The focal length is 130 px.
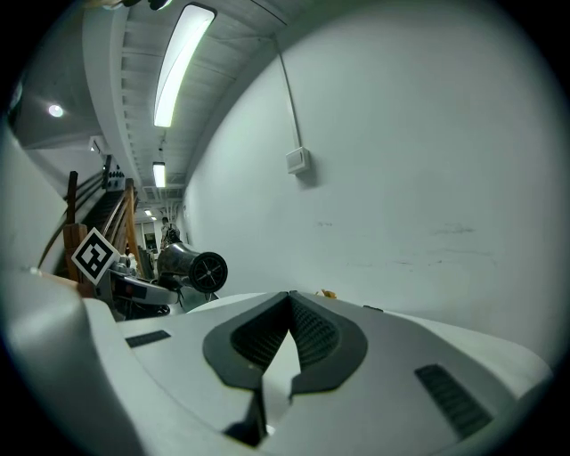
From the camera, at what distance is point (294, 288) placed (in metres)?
0.637

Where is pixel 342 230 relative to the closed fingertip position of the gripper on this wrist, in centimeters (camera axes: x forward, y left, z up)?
(34.1, -19.8, 4.0)

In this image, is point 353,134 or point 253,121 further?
point 253,121

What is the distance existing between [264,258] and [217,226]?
2.499 ft

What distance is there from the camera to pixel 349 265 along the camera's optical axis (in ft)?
1.451

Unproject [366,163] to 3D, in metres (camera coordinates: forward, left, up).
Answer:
(0.363, -0.246, 0.196)

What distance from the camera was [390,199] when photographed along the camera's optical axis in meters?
0.332

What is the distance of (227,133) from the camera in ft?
3.145

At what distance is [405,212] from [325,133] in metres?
0.384

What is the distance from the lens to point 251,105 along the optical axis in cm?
70.8

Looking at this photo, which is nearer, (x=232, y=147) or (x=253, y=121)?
(x=253, y=121)

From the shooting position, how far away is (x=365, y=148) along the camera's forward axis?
0.354 m

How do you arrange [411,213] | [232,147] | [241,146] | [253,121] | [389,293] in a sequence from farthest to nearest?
1. [232,147]
2. [241,146]
3. [253,121]
4. [389,293]
5. [411,213]

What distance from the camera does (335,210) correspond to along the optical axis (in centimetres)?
45.8

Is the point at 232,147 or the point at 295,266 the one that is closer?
the point at 295,266

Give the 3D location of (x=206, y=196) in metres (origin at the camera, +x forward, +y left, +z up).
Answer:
(1.452, 0.967, 0.360)

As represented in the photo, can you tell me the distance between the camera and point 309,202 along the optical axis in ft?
1.724

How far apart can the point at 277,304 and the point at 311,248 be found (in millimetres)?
469

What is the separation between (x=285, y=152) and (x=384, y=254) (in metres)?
0.567

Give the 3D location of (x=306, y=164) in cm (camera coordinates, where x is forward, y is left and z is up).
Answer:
(48.1, -7.4, 23.5)

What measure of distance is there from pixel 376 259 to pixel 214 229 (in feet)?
4.738

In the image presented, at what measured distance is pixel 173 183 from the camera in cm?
249.5

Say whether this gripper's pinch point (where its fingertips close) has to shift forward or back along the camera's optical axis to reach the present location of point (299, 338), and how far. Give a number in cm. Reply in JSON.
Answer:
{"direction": "back", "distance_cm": 2.3}

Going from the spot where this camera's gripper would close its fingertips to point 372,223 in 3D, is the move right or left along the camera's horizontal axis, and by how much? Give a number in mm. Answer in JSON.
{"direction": "right", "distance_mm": 271}

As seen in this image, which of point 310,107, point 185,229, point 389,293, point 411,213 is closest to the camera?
point 411,213

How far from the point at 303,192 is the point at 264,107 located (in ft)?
1.951

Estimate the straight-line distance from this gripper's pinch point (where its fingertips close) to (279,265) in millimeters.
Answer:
610
